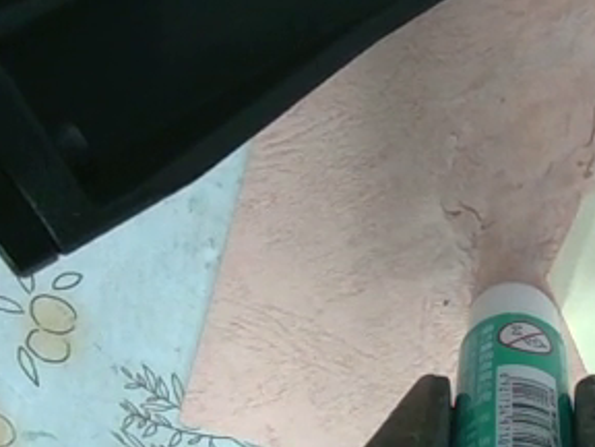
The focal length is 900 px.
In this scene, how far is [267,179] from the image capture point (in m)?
0.174

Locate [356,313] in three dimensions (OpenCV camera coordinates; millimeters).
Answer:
(12, 18, 180)

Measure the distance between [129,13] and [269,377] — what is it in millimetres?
96

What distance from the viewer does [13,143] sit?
10.0cm

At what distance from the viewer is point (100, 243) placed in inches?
7.48

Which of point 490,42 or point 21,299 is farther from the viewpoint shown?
point 21,299

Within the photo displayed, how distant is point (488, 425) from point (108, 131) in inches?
2.46

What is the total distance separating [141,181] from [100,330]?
0.307 feet

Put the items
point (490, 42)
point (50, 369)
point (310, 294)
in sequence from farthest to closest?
point (50, 369) → point (310, 294) → point (490, 42)

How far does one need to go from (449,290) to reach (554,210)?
0.027m

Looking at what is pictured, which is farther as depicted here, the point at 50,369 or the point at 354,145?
the point at 50,369

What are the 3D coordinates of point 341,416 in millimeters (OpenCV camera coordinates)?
(10, 41, 191)

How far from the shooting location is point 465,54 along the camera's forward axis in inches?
6.05

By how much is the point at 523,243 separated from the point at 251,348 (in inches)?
2.43

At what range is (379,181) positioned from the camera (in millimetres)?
167

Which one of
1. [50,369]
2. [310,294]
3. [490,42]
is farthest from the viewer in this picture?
[50,369]

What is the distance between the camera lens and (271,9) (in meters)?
0.124

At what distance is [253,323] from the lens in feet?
0.616

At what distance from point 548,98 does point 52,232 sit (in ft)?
0.285

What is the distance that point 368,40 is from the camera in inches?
5.12

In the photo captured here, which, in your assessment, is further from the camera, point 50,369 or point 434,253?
point 50,369

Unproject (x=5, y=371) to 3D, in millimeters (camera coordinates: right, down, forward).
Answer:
(-60, 32, 209)

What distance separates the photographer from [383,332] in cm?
18.0
